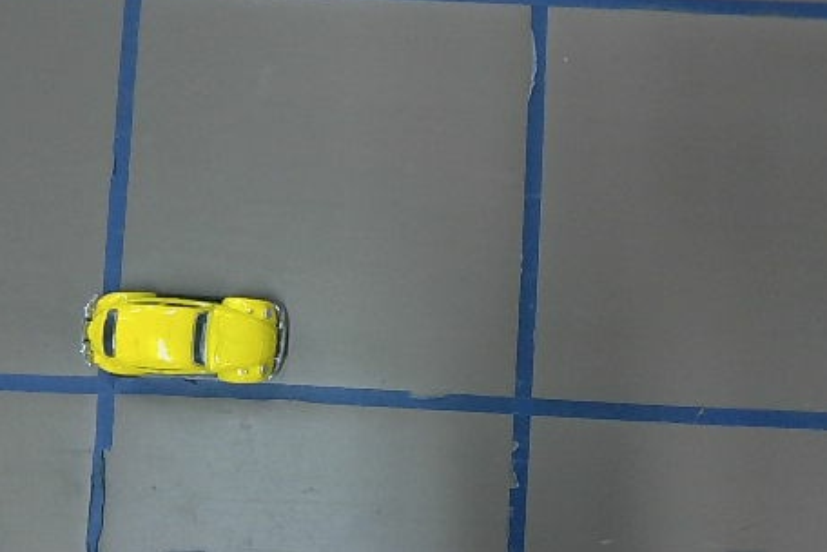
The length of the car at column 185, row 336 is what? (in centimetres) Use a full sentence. The estimated length of the car at column 185, row 336 is 11.0 centimetres.
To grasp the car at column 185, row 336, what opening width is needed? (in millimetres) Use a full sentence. The car at column 185, row 336 is roughly 42 millimetres across.
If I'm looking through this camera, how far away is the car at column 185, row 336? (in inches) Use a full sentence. From the lens, the car at column 185, row 336 is about 17.8 inches away.
